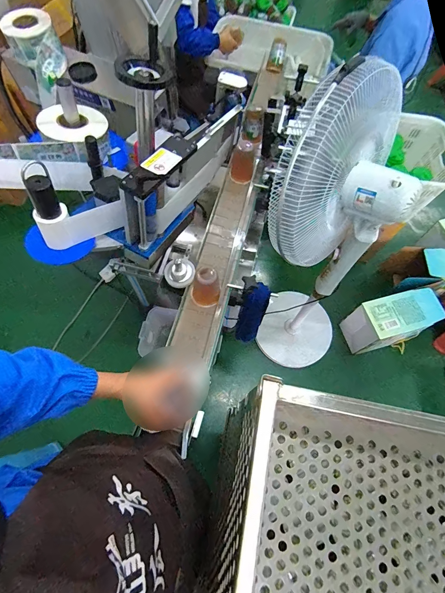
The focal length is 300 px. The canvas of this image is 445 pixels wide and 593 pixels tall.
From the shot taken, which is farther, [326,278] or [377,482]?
[326,278]

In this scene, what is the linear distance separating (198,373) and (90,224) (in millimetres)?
469

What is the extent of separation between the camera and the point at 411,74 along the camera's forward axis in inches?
50.30

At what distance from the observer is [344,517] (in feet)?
1.452

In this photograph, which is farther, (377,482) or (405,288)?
(405,288)

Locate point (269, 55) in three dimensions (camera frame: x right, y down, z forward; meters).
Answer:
(0.206, -1.055, 1.313)

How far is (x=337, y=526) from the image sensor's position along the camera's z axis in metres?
0.437

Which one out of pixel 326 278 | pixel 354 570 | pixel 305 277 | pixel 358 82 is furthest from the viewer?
pixel 305 277

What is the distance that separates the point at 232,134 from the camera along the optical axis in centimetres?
100.5

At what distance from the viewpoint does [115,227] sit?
787mm

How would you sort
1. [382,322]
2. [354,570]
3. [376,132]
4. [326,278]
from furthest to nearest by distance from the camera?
1. [382,322]
2. [326,278]
3. [376,132]
4. [354,570]

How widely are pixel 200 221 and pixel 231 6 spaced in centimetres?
195.8

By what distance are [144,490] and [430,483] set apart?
44.7cm

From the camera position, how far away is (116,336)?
63.98 inches

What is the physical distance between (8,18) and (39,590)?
1.567 meters

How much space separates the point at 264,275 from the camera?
190.9 centimetres

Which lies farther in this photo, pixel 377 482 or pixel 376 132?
pixel 376 132

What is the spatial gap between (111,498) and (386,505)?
408mm

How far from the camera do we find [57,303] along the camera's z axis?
206.2 centimetres

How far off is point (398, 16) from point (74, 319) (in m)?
1.951

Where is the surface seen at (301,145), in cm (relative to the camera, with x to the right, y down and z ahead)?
(15.7, -30.0, 59.4)

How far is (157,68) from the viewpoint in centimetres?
65.5

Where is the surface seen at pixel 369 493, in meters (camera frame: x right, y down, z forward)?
(0.229, 0.307, 0.457)
